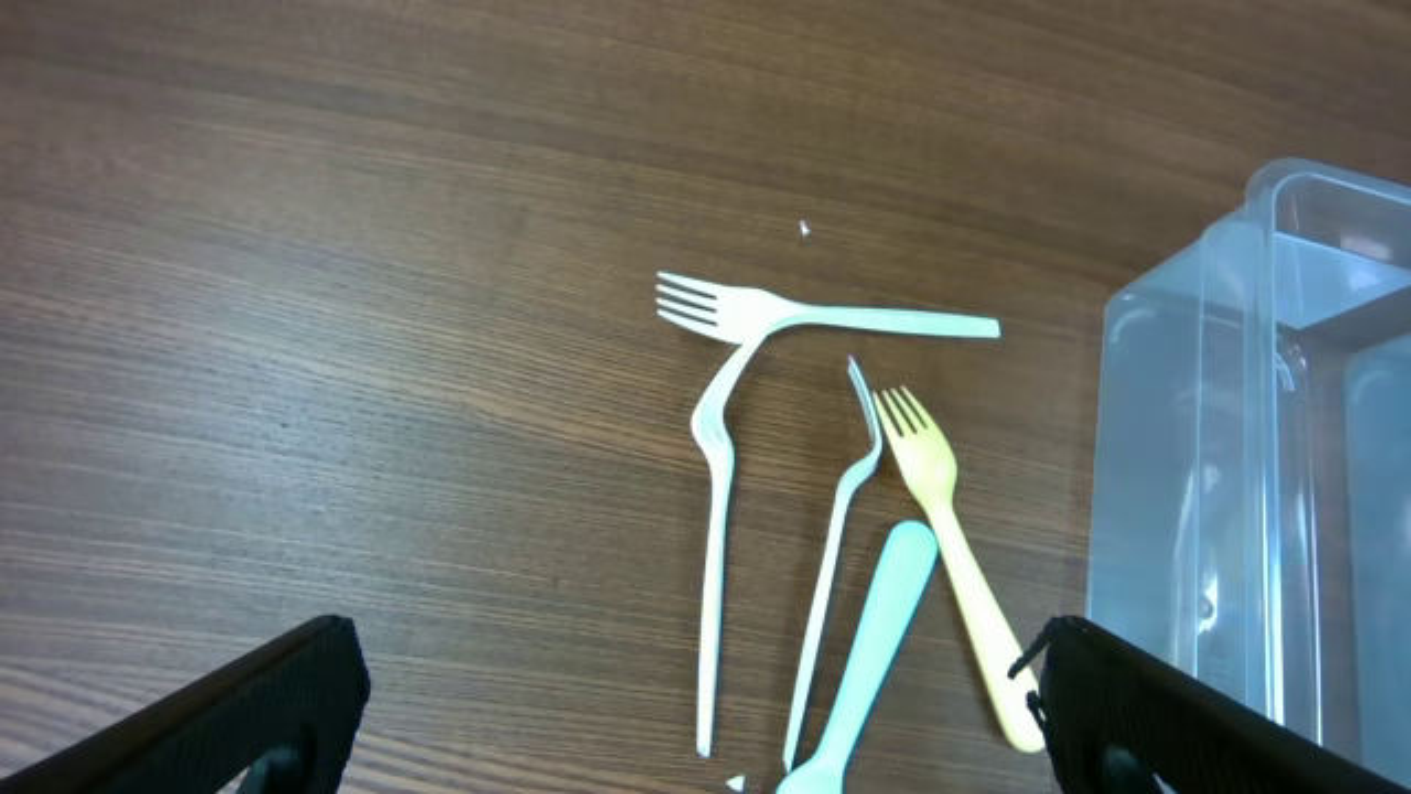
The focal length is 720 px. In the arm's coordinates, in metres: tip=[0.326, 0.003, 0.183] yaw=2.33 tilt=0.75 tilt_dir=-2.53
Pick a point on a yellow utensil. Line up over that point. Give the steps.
Yellow utensil: pixel (922, 453)
Going straight down, the gripper lands at: (636, 620)
Error right in the image: about 0.123 m
Error up in the image: about 0.071 m
Image right, in the arm's axes = (cos(yaw), sin(yaw)) = (cos(2.33), sin(2.33)) = (-0.688, 0.725)
Image up, in the arm's axes = (-sin(yaw), cos(yaw)) = (-0.725, -0.688)
Move = error right * image right + error up * image up = 0.123 * (-0.688, 0.725) + 0.071 * (-0.725, -0.688) = (-0.136, 0.040) m
Goal = tip + move = (0.326, 0.003) + (-0.136, 0.040) = (0.190, 0.043) m
Distance to move = sqrt((-0.136)^2 + 0.040^2) = 0.142 m
Lined up to begin with (within 0.02 m)? 0.142 >= 0.02, so no
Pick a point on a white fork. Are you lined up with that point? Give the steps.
White fork: pixel (733, 316)
Going straight down, the gripper lands at: (636, 620)
Error right in the image: about 0.040 m
Error up in the image: about 0.132 m
Image right, in the arm's axes = (cos(yaw), sin(yaw)) = (cos(2.33), sin(2.33)) = (-0.688, 0.725)
Image up, in the arm's axes = (-sin(yaw), cos(yaw)) = (-0.725, -0.688)
Move = error right * image right + error up * image up = 0.040 * (-0.688, 0.725) + 0.132 * (-0.725, -0.688) = (-0.123, -0.062) m
Goal = tip + move = (0.326, 0.003) + (-0.123, -0.062) = (0.203, -0.059) m
Distance to move = sqrt((-0.123)^2 + (-0.062)^2) = 0.138 m
Lined up (within 0.02 m)? 0.138 >= 0.02, so no
